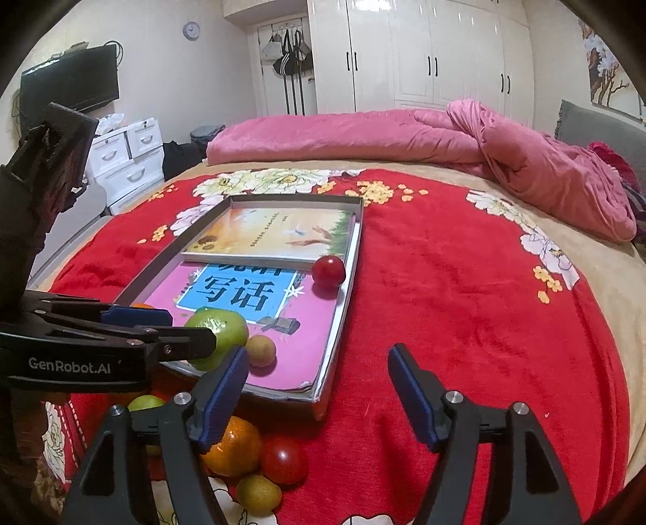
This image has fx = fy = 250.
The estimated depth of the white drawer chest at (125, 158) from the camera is 98.0 centimeters.
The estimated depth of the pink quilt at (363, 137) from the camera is 62.0 centimeters.
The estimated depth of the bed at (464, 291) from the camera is 21.7 centimeters.
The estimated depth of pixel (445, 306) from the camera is 20.6 centimeters.
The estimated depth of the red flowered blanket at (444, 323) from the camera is 19.2 centimeters.
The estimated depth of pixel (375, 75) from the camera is 179.5 centimeters.
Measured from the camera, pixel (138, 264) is 29.8 centimeters away.
